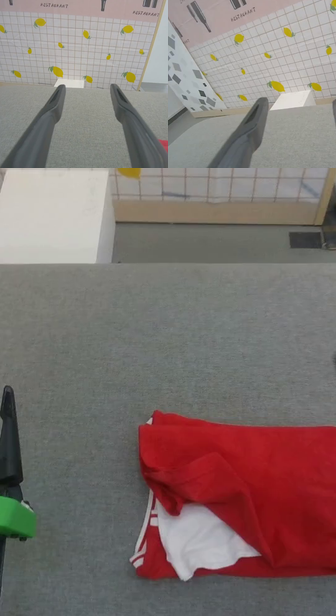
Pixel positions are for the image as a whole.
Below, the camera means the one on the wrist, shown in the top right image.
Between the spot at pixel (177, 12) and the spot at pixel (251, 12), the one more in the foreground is the spot at pixel (251, 12).
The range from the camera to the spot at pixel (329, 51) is 771 mm.
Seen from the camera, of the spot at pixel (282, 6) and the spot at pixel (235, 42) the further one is the spot at pixel (235, 42).
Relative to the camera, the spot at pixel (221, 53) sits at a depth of 1172 mm.
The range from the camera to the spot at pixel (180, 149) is 572 mm.
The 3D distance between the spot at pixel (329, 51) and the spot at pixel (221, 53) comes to 701 mm.
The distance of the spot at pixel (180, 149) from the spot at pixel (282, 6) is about 721 mm.
